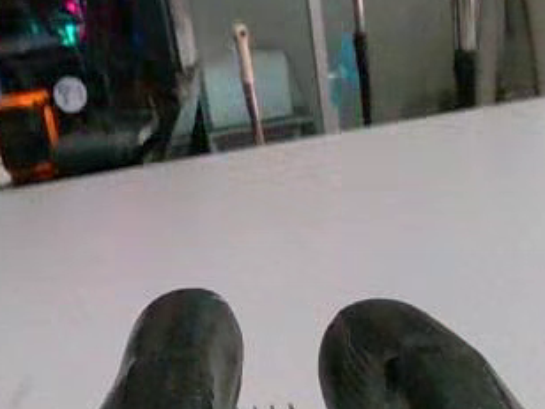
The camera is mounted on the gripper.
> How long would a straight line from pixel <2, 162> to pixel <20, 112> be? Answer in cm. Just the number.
6.0
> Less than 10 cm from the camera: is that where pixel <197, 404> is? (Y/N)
Y.
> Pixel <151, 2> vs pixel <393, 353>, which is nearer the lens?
pixel <393, 353>
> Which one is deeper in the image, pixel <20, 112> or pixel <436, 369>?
pixel <20, 112>
